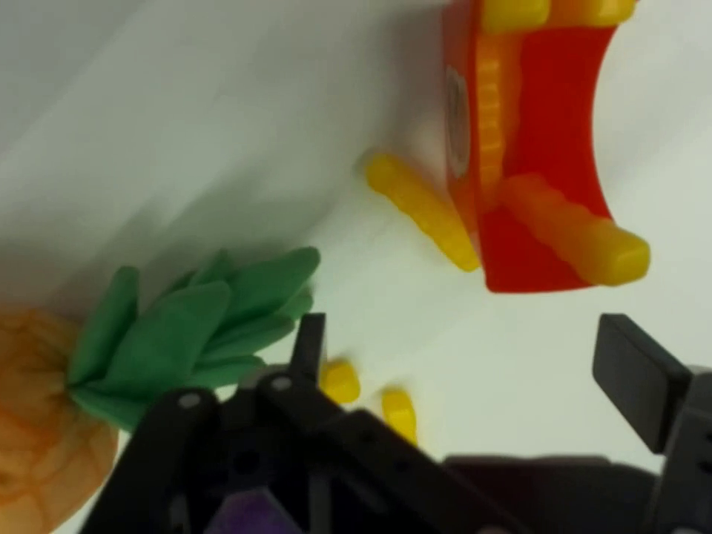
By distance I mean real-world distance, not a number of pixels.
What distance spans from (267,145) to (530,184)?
0.281 feet

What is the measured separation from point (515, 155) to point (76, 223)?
0.486 ft

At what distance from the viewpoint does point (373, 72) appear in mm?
175

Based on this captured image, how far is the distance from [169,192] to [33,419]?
8.1 cm

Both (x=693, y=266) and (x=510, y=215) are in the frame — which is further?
(x=693, y=266)

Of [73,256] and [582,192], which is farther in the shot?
[73,256]

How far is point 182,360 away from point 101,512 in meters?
0.074

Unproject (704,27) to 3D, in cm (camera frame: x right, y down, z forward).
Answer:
(11.2, -7.8, 17.7)

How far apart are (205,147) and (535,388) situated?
0.164 m

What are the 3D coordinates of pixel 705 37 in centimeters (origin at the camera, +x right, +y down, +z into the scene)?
(11.4, -7.5, 17.8)

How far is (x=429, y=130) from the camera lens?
184 mm

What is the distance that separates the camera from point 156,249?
0.638 feet

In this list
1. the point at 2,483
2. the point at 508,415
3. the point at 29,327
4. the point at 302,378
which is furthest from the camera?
the point at 508,415

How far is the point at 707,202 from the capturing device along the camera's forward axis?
0.202 meters

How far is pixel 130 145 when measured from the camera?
17.9 cm

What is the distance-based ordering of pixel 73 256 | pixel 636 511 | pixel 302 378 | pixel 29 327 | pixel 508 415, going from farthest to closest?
pixel 508 415, pixel 73 256, pixel 29 327, pixel 302 378, pixel 636 511

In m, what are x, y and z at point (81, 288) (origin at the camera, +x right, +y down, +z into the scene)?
(-0.100, 0.008, 0.199)

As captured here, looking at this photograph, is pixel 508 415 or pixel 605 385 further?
pixel 508 415

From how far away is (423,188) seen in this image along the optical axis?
0.604ft

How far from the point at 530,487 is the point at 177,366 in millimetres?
103

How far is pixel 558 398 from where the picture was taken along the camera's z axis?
23.5 centimetres

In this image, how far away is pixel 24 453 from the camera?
146 millimetres

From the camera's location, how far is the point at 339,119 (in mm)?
180
